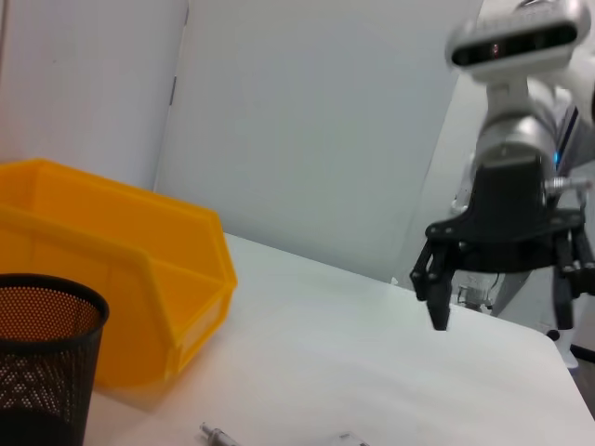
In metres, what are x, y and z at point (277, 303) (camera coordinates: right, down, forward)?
(-0.016, 0.091, 0.658)

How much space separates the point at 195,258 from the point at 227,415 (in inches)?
5.79

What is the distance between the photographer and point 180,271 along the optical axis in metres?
0.521

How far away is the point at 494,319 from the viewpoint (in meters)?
0.786

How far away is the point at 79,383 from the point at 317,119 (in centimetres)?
58.7

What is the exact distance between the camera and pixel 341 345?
0.596m

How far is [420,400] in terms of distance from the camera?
0.530m

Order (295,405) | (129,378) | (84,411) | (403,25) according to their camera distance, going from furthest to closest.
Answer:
(403,25)
(295,405)
(129,378)
(84,411)

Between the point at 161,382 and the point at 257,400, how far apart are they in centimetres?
7.9

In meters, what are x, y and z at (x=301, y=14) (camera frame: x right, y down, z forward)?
(0.015, -0.295, 0.796)

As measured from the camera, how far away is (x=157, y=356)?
406mm

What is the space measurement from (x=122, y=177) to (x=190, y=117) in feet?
0.503

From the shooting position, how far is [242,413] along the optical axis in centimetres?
44.4

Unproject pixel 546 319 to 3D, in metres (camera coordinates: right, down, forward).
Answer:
(0.890, 0.329, 1.996)

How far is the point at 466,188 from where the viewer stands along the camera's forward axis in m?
2.305

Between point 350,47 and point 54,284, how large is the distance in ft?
1.881

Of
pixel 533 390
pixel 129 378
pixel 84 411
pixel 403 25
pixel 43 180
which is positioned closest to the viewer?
pixel 84 411

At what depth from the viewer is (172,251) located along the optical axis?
0.521 metres

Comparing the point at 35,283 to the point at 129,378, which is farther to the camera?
the point at 129,378

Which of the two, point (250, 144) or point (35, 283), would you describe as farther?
point (250, 144)

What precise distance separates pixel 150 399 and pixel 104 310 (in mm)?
134

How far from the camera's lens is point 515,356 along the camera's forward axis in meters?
0.684

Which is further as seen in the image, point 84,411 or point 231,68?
point 231,68
